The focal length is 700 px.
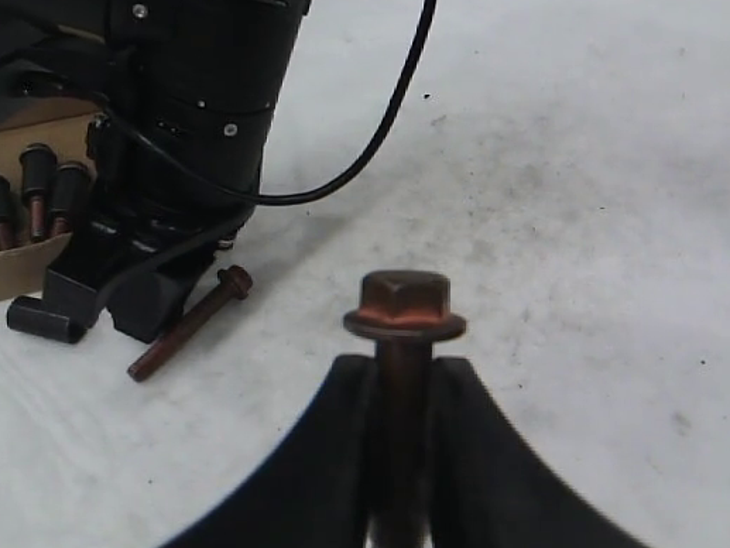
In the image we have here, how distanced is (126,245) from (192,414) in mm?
90

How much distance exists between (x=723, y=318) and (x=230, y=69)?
0.900 feet

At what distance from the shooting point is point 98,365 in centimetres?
35.3

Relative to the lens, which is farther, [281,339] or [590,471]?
[281,339]

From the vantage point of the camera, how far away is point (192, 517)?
304 millimetres

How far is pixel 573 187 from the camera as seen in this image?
425mm

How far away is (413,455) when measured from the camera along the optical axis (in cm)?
10.9

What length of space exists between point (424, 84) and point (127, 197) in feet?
0.892

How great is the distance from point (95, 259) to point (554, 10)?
17.16 inches

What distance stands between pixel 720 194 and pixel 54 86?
36.8 centimetres

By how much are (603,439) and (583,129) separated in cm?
22.7

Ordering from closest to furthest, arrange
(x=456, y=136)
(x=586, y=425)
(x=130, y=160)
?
(x=130, y=160), (x=586, y=425), (x=456, y=136)

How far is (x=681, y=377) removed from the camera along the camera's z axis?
33.7 centimetres

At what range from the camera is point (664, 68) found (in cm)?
50.3

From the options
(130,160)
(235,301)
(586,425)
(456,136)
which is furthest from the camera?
(456,136)

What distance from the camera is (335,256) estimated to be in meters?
0.394

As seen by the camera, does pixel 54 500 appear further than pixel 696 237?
No

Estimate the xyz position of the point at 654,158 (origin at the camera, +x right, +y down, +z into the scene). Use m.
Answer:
(0.187, -0.074, 0.440)

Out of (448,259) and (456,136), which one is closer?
(448,259)

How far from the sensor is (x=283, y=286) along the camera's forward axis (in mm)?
381

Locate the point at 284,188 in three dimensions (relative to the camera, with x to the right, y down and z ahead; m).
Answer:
(-0.050, -0.053, 0.431)

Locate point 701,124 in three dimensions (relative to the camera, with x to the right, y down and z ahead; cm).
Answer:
(22.8, -10.1, 46.0)

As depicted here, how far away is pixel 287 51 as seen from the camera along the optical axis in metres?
0.273
